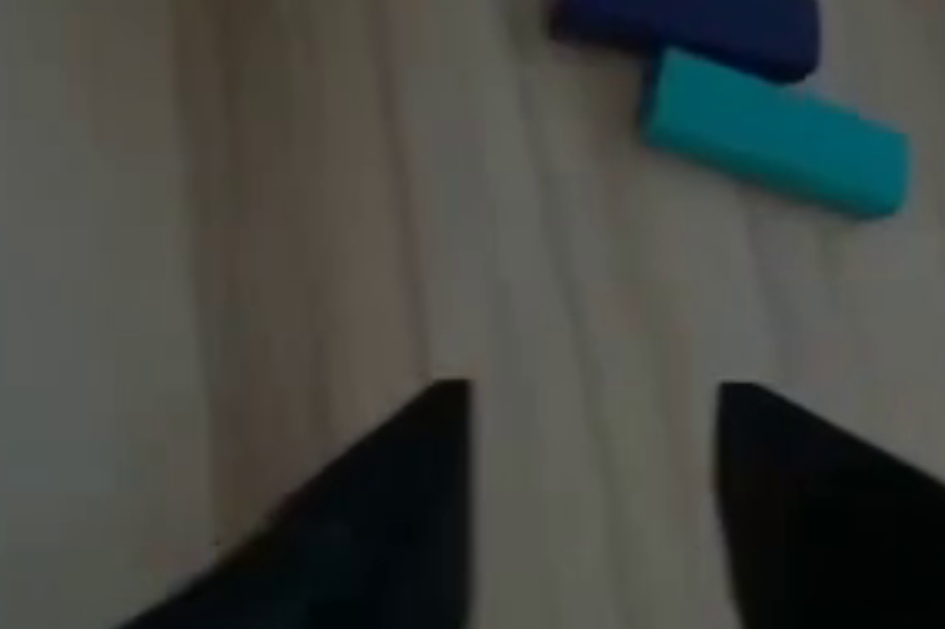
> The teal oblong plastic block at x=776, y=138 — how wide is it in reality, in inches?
1.0
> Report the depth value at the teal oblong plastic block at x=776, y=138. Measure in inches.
11.1
